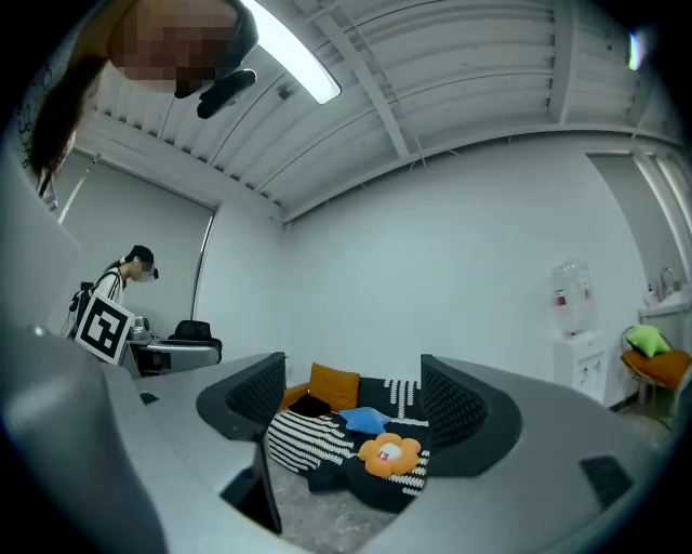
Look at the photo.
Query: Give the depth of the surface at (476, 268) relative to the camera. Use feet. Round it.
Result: 4 feet.
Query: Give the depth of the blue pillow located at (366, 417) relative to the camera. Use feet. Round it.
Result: 3 feet.
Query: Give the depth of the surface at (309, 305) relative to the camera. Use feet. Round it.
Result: 6 feet.
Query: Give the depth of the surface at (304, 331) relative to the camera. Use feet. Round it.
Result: 6 feet.
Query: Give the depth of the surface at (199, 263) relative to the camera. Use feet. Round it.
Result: 5 feet.
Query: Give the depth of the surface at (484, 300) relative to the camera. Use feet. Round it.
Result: 3 feet.
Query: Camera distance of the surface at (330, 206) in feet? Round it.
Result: 7 feet.
